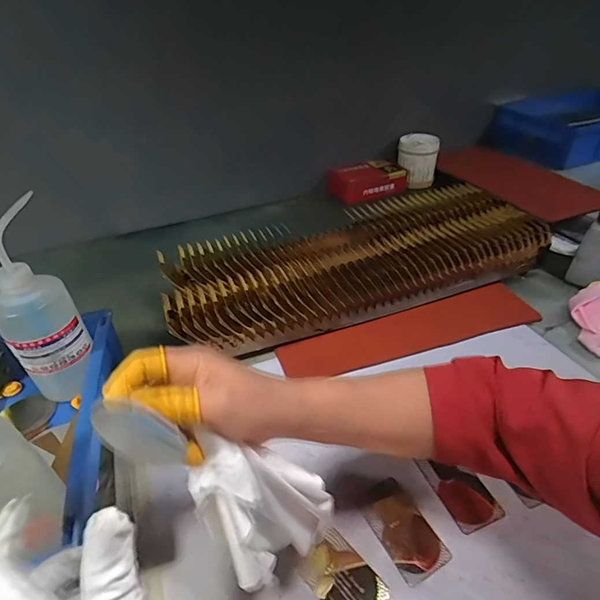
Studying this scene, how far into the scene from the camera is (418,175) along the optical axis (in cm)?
98.6

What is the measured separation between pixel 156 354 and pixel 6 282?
0.784 ft

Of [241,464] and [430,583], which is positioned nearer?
[241,464]

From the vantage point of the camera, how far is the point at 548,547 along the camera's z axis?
36.3cm

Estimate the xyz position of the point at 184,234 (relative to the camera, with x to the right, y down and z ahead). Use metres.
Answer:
(-0.256, -0.144, 0.894)

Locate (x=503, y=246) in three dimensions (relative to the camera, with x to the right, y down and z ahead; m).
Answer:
(0.307, -0.081, 0.608)

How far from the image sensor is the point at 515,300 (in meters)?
0.61

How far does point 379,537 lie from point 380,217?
1.561 ft

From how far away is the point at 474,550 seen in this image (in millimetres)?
362

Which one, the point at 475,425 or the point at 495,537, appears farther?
the point at 495,537

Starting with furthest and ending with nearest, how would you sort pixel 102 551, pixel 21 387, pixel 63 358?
pixel 21 387, pixel 63 358, pixel 102 551

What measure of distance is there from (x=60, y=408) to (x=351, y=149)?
0.86 metres

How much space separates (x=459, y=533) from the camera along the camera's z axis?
0.37 m

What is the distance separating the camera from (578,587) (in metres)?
0.34

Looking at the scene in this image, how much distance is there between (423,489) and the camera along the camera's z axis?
0.41m

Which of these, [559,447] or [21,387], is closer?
[559,447]

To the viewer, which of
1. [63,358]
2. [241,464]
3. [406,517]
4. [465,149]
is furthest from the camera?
[465,149]

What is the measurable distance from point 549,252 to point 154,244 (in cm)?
78.6

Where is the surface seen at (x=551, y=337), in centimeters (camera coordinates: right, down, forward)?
(35.8, 5.3, 57.3)

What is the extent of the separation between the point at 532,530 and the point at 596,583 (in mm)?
54

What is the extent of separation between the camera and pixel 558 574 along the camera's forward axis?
13.64 inches

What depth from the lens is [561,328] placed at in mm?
587

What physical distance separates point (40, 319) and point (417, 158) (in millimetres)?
844
